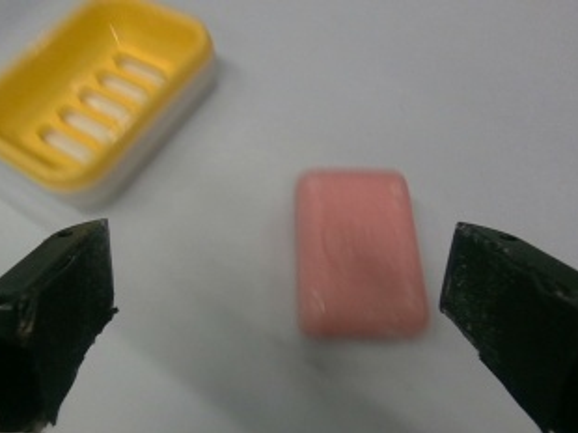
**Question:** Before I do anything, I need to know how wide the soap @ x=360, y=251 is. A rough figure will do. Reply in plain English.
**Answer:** I'd say 5 cm.

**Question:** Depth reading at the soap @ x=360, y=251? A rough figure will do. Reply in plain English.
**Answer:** Its depth is about 18 cm.

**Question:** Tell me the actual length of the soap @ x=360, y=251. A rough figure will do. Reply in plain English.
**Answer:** Somewhere around 8 cm.

